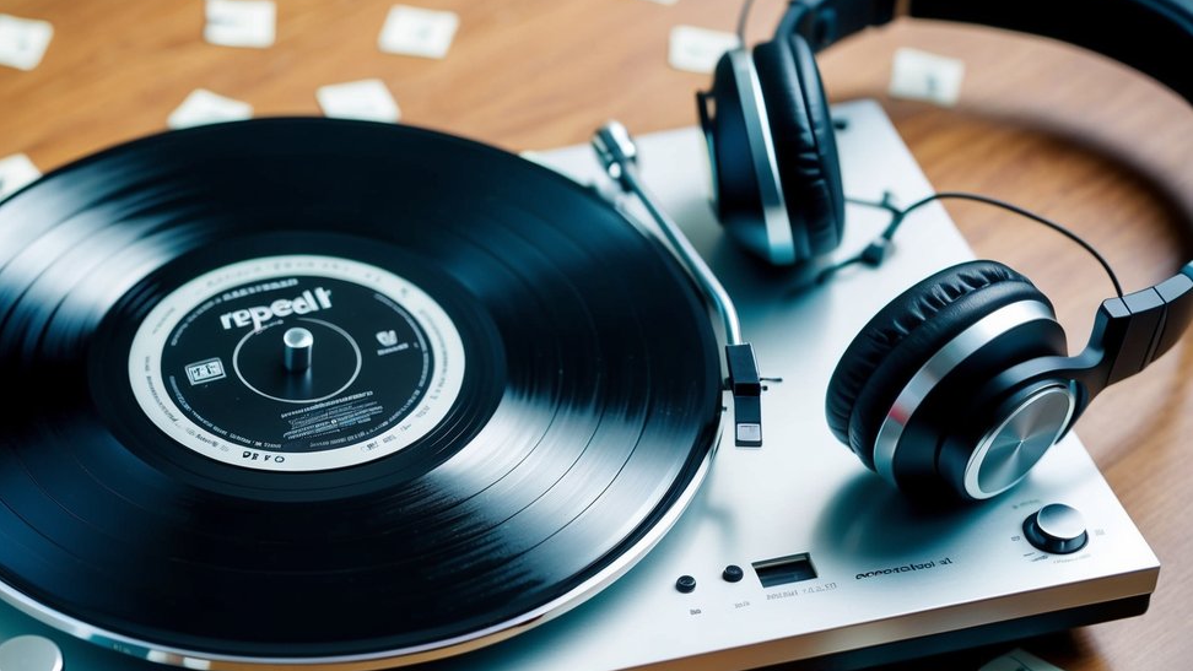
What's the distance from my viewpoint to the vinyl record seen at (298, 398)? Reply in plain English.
Around 89.2 centimeters.
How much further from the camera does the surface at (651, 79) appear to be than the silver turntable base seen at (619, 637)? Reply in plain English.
The surface at (651, 79) sits 31.0 centimeters further back.
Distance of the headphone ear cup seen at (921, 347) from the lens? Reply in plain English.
Around 83.7 centimeters.
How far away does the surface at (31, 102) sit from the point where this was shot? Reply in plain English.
Depth: 112.1 centimeters.
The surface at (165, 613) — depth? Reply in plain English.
Its depth is about 81.0 centimeters.
